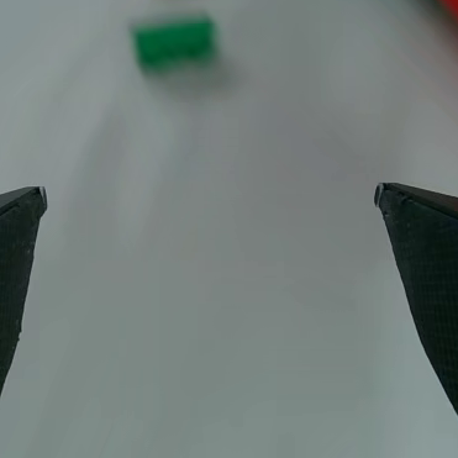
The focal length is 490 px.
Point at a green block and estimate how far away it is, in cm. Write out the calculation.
Location: (166, 47)
Opposite edges: (136, 50), (214, 39)
Size in the image = √((214 - 136)² + (50 - 39)²) = 79 px
Actual size ≈ 3.2 cm
Distance = focal length · actual size / size in the image = 490 · 3.2 / 79 = 19.8 cm
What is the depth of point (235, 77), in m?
0.203
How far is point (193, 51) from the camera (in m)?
0.204
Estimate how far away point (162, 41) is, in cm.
19.6
